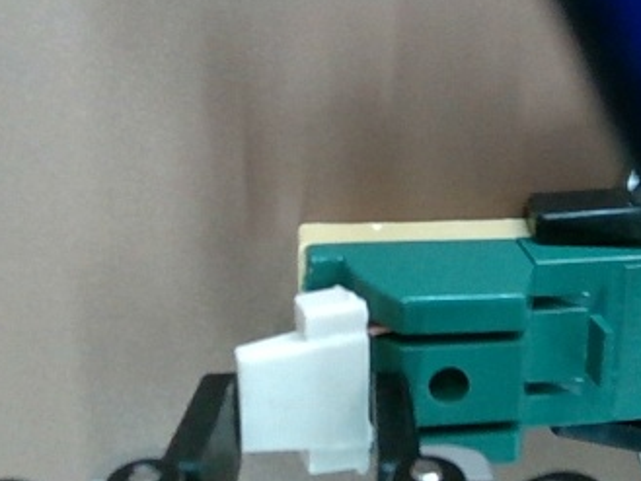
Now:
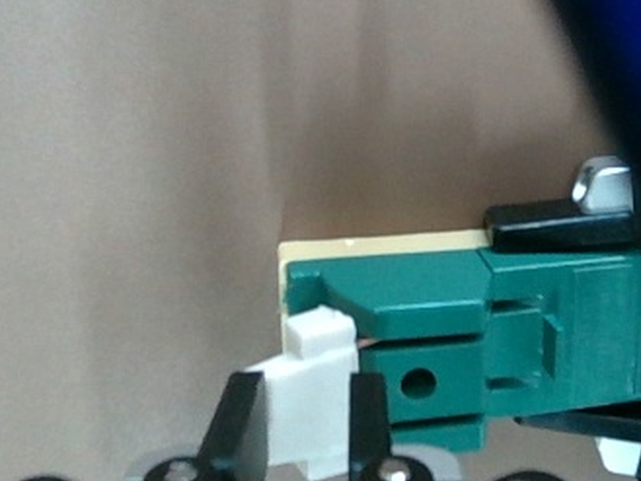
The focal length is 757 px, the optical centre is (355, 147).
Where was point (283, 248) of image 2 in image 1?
[303, 230]
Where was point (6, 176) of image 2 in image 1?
[11, 142]
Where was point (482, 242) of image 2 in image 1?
[522, 232]
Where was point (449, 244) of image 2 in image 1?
[486, 233]
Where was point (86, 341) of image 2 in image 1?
[91, 324]
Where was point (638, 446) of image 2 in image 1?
out of view
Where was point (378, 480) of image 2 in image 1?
on the gripper
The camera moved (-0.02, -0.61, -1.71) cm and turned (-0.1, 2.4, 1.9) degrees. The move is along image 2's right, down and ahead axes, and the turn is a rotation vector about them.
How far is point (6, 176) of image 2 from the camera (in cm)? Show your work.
Match in image 1: (11, 142)
Lens distortion: small
Corrected for the turn = (11, 142) rotated by (0.1, -2.4, -1.9) degrees = (-28, 153)
Disparity in x = -28 − 6 = -34 px
Pixels from centre = -28 − 355 = -383 px
Depth = (focal length × move right − pixels from centre × move ahead) ÷ disparity = (757 × (-0.02) − (-383) × (-1.71)) ÷ (-34) = (-15.14 − 654.93) ÷ (-34) = -670.07 ÷ (-34) = 19.7 cm
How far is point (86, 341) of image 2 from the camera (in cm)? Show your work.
Match in image 1: (91, 324)
Lens distortion: small
Corrected for the turn = (91, 324) rotated by (0.1, -2.4, -1.9) degrees = (61, 335)
Disparity in x = 61 − 86 = -25 px
Pixels from centre = 61 − 355 = -294 px
Depth = (focal length × move right − pixels from centre × move ahead) ÷ disparity = (757 × (-0.02) − (-294) × (-1.71)) ÷ (-25) = (-15.14 − 502.74) ÷ (-25) = -517.88 ÷ (-25) = 20.7 cm
